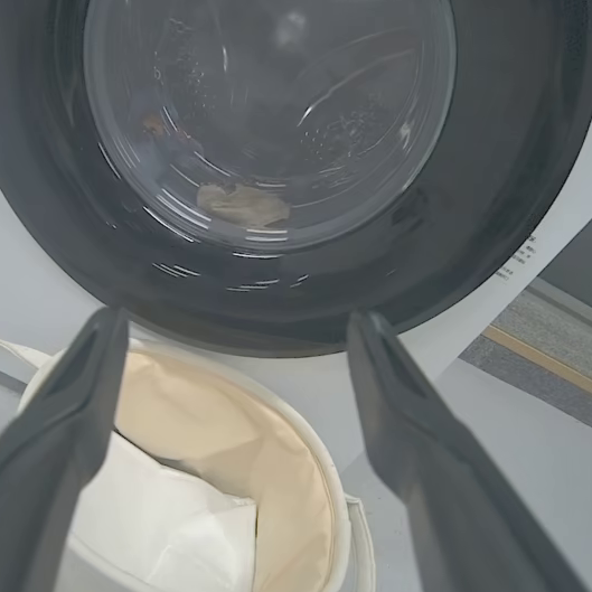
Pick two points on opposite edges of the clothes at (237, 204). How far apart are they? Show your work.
Real size ≈ 9.7 cm
Opposite edges: (197, 194), (286, 217)
Size in pixels = √((286 − 197)² + (217 − 194)²) = 92 px
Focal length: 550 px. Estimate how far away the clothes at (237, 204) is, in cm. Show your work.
Depth = focal length × real size ÷ size in pixels = 550 × 9.7 ÷ 92 = 58.0 cm
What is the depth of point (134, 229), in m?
0.528
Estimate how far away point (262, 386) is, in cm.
61.9
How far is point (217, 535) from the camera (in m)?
0.609
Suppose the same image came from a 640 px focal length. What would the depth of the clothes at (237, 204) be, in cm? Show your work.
Depth = focal length × real size ÷ size in pixels = 640 × 9.7 ÷ 92 = 67.5 cm
